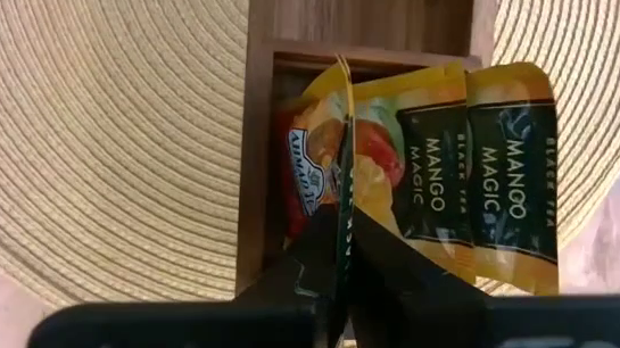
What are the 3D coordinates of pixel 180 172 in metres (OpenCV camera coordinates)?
(-0.054, -0.001, 0.154)

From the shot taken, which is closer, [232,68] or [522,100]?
[522,100]

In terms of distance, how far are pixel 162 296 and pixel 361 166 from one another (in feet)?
0.338

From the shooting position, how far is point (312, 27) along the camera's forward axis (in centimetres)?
15.5

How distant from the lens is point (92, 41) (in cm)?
14.6

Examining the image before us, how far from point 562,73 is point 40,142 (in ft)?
0.764

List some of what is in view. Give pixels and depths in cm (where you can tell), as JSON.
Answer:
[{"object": "tea sachet", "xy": [345, 164]}, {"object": "brown box", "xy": [363, 10], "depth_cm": 15.7}]

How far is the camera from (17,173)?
0.146 m

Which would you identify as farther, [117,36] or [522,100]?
[117,36]

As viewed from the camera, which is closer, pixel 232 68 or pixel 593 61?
pixel 232 68

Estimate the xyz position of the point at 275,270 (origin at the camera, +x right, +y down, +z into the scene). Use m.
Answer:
(-0.006, 0.017, 0.068)

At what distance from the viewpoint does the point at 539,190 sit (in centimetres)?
9.8

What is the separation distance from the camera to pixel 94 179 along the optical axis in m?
0.150

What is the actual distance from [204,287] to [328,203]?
8.0 cm

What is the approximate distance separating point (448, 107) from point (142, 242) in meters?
0.129

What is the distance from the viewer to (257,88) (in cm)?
12.2

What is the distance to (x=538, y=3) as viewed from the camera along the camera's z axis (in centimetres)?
16.9

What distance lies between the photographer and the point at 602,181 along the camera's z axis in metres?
0.182
